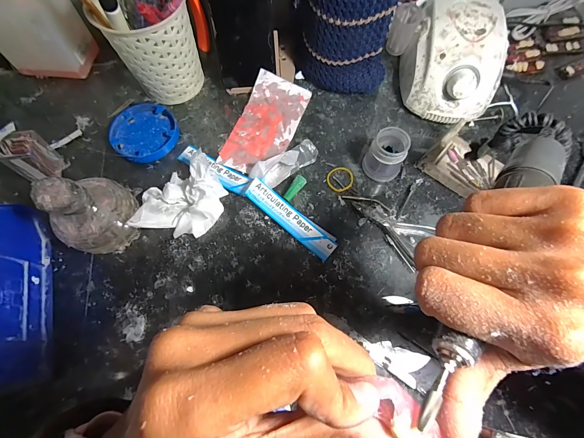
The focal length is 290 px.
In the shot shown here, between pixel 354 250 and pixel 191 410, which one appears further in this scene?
pixel 354 250

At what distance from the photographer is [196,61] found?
0.370 m

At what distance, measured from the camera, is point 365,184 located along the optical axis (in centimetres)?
35.3

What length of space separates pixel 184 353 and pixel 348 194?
0.283m

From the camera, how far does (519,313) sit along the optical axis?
105mm

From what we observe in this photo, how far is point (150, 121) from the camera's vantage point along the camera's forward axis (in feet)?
1.251

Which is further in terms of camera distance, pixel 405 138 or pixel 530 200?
pixel 405 138

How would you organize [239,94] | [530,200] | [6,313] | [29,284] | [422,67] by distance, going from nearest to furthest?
[530,200] < [6,313] < [29,284] < [422,67] < [239,94]

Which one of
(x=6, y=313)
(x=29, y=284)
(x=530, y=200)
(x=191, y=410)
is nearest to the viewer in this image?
(x=191, y=410)

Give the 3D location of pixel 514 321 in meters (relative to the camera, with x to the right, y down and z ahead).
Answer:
(0.078, 0.036, 0.104)

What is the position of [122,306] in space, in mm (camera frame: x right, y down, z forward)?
(-173, 89, 301)

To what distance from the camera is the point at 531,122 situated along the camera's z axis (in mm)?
215

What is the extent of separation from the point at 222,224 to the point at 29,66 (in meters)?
0.341

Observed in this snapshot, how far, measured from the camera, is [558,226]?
4.32 inches

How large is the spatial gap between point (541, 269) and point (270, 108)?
1.146ft

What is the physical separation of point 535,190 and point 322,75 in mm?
312

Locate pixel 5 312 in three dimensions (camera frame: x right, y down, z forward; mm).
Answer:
(-246, 80, 253)

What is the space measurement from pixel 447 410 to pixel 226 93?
408mm

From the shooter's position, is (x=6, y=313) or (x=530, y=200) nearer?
(x=530, y=200)

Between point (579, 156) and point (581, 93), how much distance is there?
0.363ft

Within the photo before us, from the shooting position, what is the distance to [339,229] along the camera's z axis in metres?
0.331

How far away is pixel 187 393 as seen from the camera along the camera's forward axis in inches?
3.07

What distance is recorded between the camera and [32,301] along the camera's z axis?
0.284 meters
